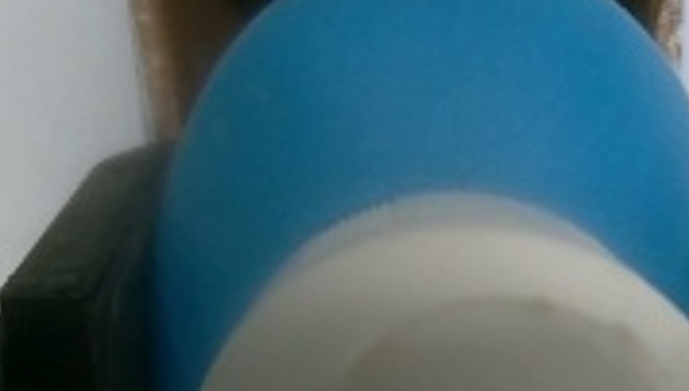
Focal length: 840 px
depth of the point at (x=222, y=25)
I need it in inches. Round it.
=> roughly 9 in
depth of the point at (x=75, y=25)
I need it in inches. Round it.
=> roughly 13 in
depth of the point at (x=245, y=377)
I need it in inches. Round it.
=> roughly 2 in
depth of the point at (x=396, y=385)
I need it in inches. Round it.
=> roughly 2 in
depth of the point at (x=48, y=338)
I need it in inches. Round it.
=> roughly 3 in
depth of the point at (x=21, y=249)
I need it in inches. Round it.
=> roughly 13 in
